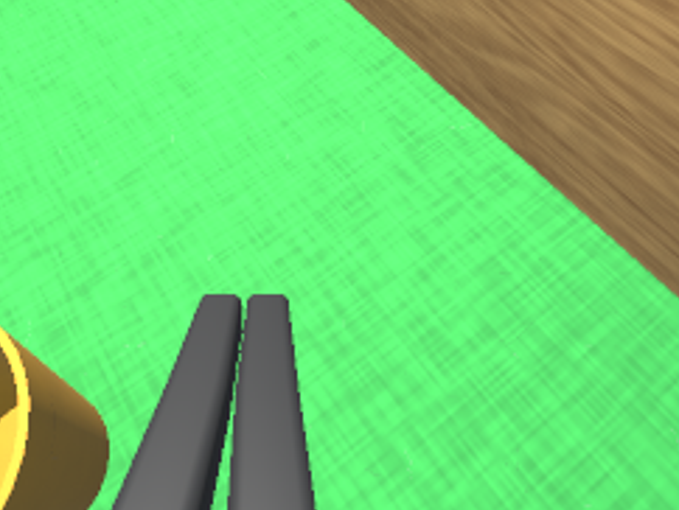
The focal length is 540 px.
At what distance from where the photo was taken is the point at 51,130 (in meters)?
0.309

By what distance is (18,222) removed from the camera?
28.6cm

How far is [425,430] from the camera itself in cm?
25.4

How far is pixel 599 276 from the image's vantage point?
0.282 m

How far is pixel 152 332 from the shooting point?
267 millimetres

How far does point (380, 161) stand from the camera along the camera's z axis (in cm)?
30.4

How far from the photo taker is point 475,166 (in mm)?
304
